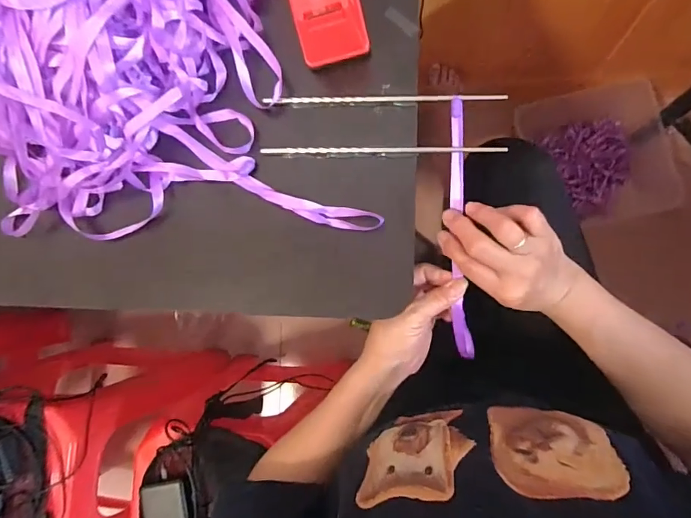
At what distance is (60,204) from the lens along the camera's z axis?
1.452 ft

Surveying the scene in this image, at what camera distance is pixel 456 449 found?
33.0cm

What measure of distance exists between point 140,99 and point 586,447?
1.511ft

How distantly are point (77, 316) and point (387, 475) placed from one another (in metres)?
1.260

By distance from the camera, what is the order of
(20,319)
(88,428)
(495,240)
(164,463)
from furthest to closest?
1. (20,319)
2. (88,428)
3. (164,463)
4. (495,240)

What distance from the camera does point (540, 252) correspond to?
37.2 centimetres

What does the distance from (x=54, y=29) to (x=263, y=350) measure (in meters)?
0.960

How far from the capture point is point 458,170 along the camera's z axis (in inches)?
15.78

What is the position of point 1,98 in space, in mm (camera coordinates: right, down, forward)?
(-288, -136, 390)

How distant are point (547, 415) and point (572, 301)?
0.370 feet

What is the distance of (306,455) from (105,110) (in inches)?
14.52

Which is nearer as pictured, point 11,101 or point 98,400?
point 11,101

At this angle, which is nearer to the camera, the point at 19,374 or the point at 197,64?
the point at 197,64

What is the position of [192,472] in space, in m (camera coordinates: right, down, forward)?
(-0.231, 0.326, 0.689)

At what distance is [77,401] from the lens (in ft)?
2.689

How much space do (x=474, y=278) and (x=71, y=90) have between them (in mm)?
391

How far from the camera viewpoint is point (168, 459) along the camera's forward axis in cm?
71.2

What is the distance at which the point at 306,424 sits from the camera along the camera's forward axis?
446mm

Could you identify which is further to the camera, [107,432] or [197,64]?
[107,432]

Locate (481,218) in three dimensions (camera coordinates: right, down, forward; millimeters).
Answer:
(118, -35, 373)

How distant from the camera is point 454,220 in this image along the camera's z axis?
39.5cm

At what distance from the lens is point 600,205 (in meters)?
1.087

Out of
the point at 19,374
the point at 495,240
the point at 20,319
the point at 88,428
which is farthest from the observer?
the point at 20,319
